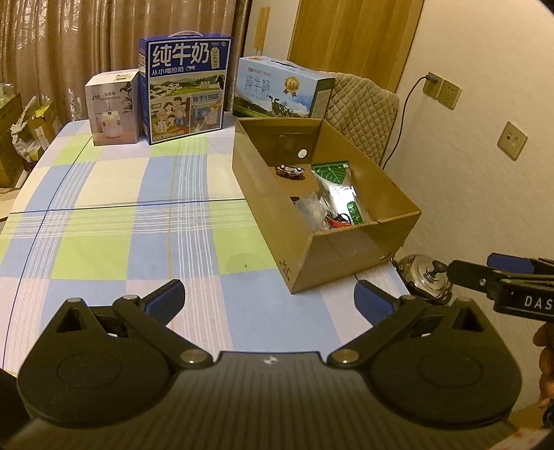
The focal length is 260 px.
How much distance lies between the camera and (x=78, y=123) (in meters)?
0.646

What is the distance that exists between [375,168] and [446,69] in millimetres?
640

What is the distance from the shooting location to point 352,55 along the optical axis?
0.760 meters

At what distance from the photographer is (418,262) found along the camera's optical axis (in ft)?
2.207

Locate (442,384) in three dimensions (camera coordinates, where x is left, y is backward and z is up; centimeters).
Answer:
(-4.0, -4.1, -3.9)

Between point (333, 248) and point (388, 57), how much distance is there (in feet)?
2.936

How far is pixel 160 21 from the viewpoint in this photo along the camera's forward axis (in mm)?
1078

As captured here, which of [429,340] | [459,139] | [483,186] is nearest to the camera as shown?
[429,340]

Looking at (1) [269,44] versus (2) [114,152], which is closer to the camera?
(2) [114,152]

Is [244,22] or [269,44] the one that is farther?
[244,22]

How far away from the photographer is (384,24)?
2.223 ft

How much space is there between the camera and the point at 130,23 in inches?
40.14

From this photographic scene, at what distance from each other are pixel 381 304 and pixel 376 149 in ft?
3.407

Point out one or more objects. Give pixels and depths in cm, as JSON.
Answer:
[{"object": "small toy car", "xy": [290, 170], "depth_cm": 57.7}, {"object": "open cardboard box", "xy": [350, 256], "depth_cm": 35.8}, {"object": "checked tablecloth", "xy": [121, 222], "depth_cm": 41.7}, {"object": "white product box", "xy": [113, 107], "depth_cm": 51.2}]

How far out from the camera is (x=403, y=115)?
877mm

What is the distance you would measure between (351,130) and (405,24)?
51.8 cm

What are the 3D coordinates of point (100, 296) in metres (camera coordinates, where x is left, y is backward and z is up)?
(0.248, -0.308, -0.112)

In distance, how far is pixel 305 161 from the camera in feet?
2.103
